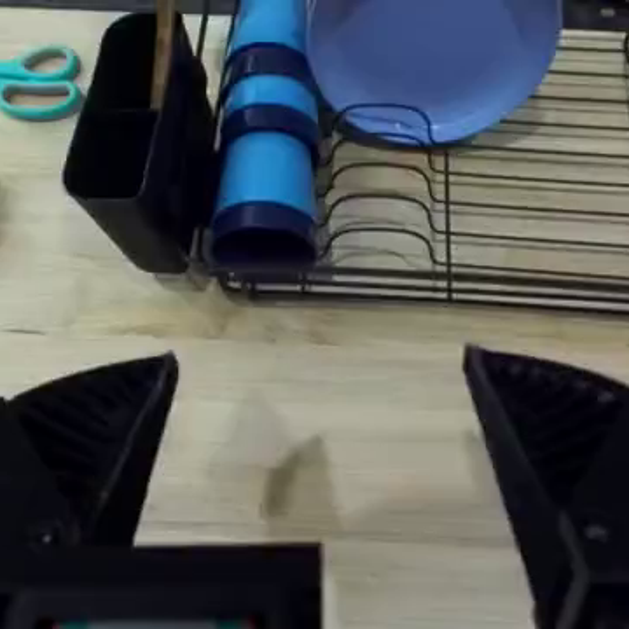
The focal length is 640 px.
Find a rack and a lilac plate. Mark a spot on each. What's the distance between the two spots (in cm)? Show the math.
Rack: pixel (533, 208), depth ≈ 52.1 cm
Lilac plate: pixel (446, 63), depth ≈ 48.5 cm
Difference across the image ≈ 13.1 cm
Depth difference = 52.1 − 48.5 = 3.6 cm
Total distance = √(difference across the image² + depth difference²) = √(13.1² + 3.6²) = 13.6 cm
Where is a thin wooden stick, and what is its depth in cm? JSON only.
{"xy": [165, 51], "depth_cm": 40.8}
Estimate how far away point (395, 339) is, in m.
0.483
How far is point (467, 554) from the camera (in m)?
0.428
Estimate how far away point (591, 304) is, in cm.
49.1
